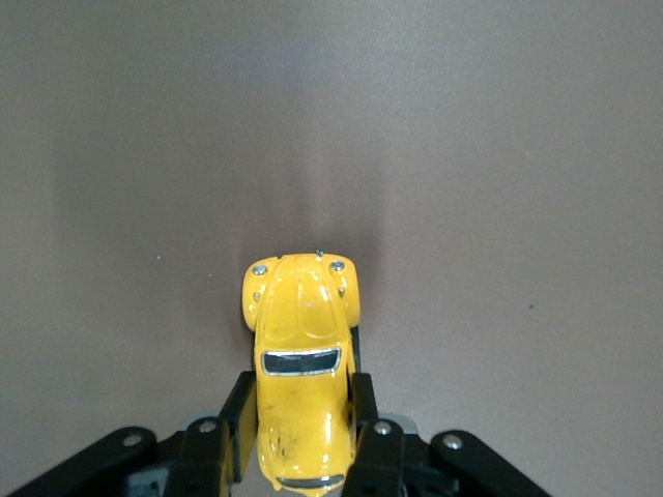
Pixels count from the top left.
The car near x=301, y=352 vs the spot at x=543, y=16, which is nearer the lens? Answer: the car near x=301, y=352
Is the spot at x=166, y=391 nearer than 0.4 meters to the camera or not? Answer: yes
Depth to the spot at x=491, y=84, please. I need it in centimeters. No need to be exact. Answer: 17 centimeters
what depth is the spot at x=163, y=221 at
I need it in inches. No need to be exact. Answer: 7 inches
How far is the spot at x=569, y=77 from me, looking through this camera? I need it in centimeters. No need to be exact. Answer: 17 centimeters
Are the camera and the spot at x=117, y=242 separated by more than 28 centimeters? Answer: no
